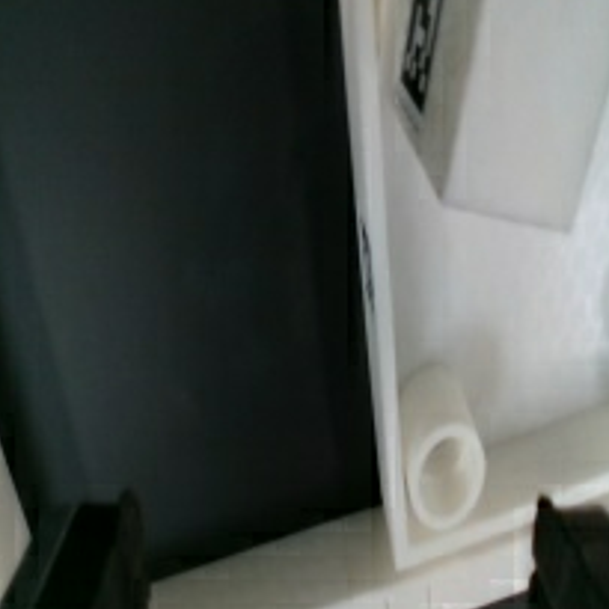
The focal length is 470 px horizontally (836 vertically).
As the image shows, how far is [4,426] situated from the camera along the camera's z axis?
0.21 meters

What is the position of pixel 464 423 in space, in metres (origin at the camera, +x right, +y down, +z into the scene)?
(0.069, 0.029, 0.203)

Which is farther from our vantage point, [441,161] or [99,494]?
[99,494]

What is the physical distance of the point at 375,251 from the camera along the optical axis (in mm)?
172

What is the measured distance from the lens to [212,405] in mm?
220

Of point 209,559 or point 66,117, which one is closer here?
point 66,117

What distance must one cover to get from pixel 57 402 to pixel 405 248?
0.525ft

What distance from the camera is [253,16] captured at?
17.4 cm

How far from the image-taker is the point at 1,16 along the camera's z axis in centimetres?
16.7

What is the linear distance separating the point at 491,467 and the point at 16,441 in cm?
22.5

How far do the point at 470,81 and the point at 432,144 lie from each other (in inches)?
0.63

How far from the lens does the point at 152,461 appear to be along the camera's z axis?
0.23 metres

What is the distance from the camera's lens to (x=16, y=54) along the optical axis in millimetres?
171

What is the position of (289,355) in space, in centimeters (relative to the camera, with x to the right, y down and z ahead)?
(-0.7, 1.3, 21.7)

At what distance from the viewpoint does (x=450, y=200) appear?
101mm

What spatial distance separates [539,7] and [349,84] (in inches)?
3.78

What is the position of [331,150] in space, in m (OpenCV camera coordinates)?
(0.011, -0.036, 0.191)

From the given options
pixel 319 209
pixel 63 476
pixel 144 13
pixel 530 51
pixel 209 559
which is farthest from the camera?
pixel 209 559

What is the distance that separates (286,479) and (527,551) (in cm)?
11.6

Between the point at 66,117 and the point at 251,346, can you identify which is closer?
the point at 66,117

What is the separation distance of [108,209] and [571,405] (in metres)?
0.22

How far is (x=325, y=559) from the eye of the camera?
23.7cm

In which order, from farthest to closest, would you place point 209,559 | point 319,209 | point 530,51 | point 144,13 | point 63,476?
point 209,559
point 63,476
point 319,209
point 144,13
point 530,51
